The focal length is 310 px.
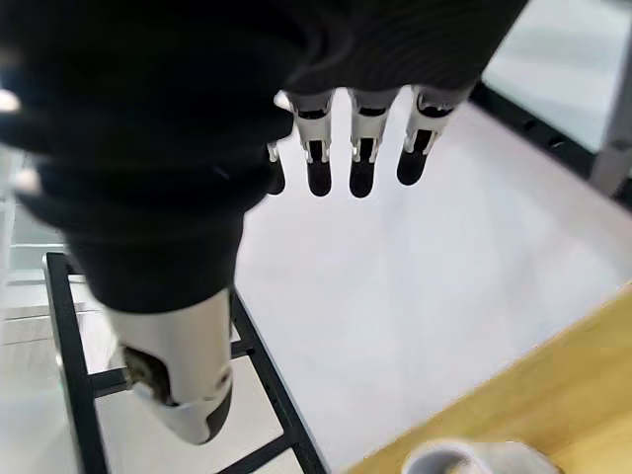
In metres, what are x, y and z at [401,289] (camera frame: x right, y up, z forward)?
(0.139, -0.053, 0.432)

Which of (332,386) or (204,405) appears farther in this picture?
(332,386)

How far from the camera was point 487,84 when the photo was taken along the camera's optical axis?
1.215 ft

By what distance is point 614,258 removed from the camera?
0.29 m

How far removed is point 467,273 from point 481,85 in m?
0.23

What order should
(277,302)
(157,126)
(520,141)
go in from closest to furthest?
(157,126) → (520,141) → (277,302)

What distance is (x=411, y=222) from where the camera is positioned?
0.43 metres

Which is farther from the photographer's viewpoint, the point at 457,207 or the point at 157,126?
the point at 457,207

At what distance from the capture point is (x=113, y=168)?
0.162 feet

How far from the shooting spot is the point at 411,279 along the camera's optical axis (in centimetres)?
42.4

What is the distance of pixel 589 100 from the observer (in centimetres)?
30.8

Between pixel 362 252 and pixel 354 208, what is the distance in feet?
0.24

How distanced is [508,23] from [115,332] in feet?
0.35

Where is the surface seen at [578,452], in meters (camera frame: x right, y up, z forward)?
(0.225, -0.163, 0.247)

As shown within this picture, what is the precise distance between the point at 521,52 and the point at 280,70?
43.1cm

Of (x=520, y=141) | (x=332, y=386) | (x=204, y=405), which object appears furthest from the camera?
(x=332, y=386)

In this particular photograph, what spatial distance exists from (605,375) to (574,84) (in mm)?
283

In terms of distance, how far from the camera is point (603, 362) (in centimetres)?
24.5

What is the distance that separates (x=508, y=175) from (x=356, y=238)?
0.689 ft

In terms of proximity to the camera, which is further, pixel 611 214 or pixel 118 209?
pixel 611 214

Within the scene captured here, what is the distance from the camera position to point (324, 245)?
0.53m

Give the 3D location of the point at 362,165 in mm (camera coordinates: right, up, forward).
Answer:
(31, 44, 159)

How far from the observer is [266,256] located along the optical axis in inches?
24.97
